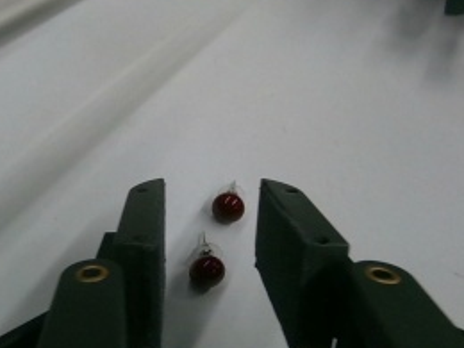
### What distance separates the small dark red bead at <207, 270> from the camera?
Around 12.4 cm.

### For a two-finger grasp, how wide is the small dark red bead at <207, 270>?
Around 1.1 cm.

